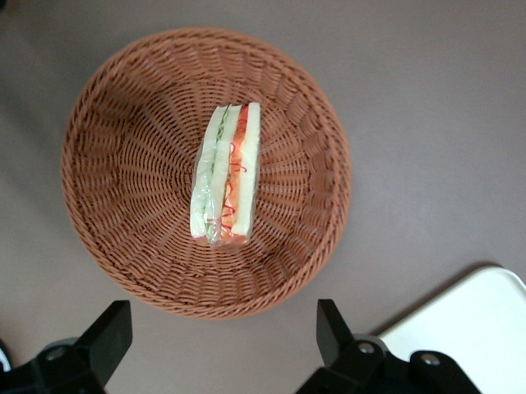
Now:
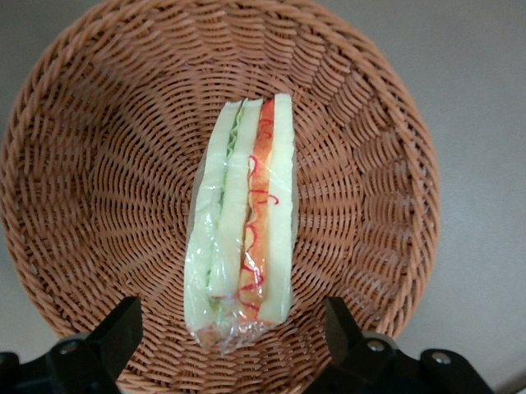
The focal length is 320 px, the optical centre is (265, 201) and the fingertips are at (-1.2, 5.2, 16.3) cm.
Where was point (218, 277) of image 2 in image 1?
[209, 207]
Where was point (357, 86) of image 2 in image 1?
[301, 100]
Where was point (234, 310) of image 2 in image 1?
[217, 229]
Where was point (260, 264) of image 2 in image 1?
[233, 203]
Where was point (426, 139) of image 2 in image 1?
[342, 135]
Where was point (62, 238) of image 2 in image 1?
[100, 197]
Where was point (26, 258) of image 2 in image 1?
[78, 209]
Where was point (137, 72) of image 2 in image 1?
[156, 83]
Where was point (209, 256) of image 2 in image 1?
[205, 198]
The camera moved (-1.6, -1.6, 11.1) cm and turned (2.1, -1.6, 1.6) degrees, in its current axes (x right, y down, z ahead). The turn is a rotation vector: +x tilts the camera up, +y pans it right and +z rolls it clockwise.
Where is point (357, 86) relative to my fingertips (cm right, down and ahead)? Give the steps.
Match in image 1: (301, 100)
Lens distortion: small
Without the rotation = (301, 100) rotated by (-2.1, 1.6, -1.6) degrees = (307, 111)
Disparity in x = 307 - 357 = -50 px
Pixels from centre = 307 - 265 = 42 px
Depth = (focal length * move right - pixels from centre * move ahead) / disparity = (320 * (-1.6) - 42 * 11.1) / (-50) = (-512 - 466.2) / (-50) = -978.2 / (-50) = 19.6 cm
Right of the camera = (x - centre x) * depth / focal length = (357 - 265) * 19.6 / 320 = 5.6 cm
Down from the camera = (y - centre y) * depth / focal length = (86 - 201) * 19.6 / 320 = -7.0 cm
From the fingertips = (right, down, depth) - fingertips = (5.6, -7.0, 19.6) - (-1.2, 5.2, 16.3) = (6.8, -12.2, 3.3) cm
Between the fingers? no
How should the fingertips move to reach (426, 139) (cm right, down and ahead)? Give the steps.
Match in image 1: (342, 135)
Lens distortion: small
Without the rotation = (342, 135) rotated by (-2.1, 1.6, -1.6) degrees = (349, 144)
Disparity in x = 349 - 426 = -77 px
Pixels from centre = 349 - 265 = 84 px
Depth = (focal length * move right - pixels from centre * move ahead) / disparity = (320 * (-1.6) - 84 * 11.1) / (-77) = (-512 - 932.4) / (-77) = -1444.4 / (-77) = 18.8 cm
Right of the camera = (x - centre x) * depth / focal length = (426 - 265) * 18.8 / 320 = 9.5 cm
Down from the camera = (y - centre y) * depth / focal length = (139 - 201) * 18.8 / 320 = -3.6 cm
From the fingertips = (right, down, depth) - fingertips = (9.5, -3.6, 18.8) - (-1.2, 5.2, 16.3) = (10.7, -8.8, 2.5) cm
Between the fingers? no
